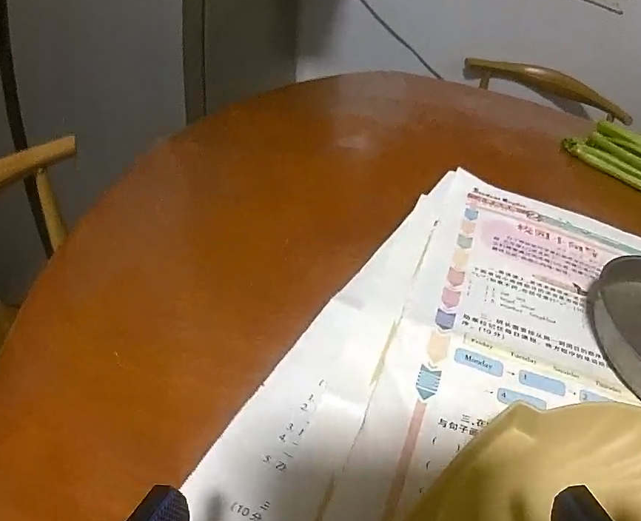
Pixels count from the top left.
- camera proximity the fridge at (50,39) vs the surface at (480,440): The surface at (480,440)
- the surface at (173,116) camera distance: 79.9 centimetres
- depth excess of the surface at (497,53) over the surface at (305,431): 103.4 centimetres
